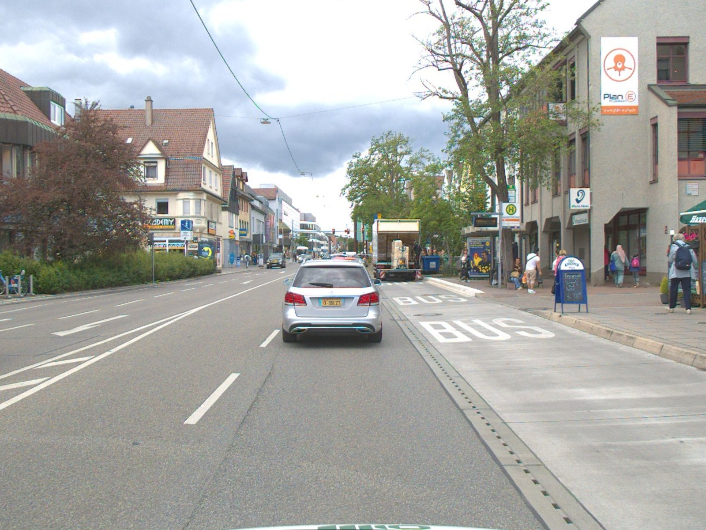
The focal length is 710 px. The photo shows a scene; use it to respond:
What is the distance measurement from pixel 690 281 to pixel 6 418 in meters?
13.9

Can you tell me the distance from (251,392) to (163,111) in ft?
221

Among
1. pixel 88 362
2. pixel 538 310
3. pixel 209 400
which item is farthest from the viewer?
pixel 538 310

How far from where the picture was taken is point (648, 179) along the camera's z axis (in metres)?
29.3

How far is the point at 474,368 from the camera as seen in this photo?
32.6ft

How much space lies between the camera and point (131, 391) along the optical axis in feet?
26.6

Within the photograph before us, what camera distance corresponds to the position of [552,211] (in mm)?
35379

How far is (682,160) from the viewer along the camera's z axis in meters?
28.0

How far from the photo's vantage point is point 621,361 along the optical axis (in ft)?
32.5

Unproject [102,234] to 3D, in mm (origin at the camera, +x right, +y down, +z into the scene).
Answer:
(-12820, -1480, 36195)

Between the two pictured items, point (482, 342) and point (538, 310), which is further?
point (538, 310)

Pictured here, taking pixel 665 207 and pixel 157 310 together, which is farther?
pixel 665 207

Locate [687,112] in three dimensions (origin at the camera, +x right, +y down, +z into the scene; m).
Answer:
(12.94, -5.61, 27.84)

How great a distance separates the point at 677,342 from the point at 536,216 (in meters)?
28.6

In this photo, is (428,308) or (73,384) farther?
(428,308)

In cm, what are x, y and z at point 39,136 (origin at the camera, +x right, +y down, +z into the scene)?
(-1665, -650, 3747)

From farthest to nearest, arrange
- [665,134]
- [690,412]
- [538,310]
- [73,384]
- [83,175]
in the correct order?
1. [83,175]
2. [665,134]
3. [538,310]
4. [73,384]
5. [690,412]

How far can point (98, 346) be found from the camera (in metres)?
12.0

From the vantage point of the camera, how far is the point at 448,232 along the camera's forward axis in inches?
1848

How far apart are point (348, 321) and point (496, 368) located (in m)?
2.85

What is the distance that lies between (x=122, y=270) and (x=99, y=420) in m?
32.3

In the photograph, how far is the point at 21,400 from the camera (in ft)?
24.8

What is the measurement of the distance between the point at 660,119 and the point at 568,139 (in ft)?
12.0
